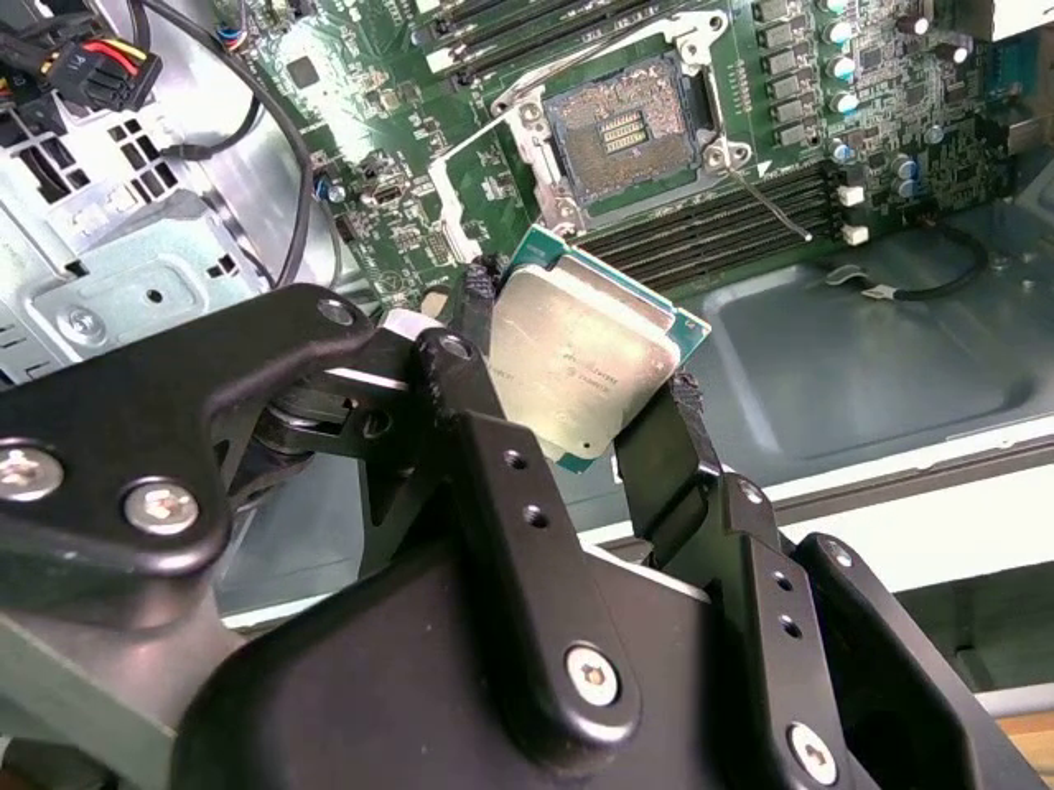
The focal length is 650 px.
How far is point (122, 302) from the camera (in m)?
0.252
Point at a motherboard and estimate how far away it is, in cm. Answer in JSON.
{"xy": [396, 196], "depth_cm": 30.6}
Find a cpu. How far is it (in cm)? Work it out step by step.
Location: (583, 362)
Opposite edges: (493, 309), (646, 402)
Span in the image = sqrt((646 - 493)**2 + (402 - 309)**2) = 179 px
Real span ~ 4.1 cm
Depth = focal length * real span / span in the image = 650 * 4.1 / 179 = 14.9 cm
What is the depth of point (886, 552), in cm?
22.4
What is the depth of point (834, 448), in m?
0.230
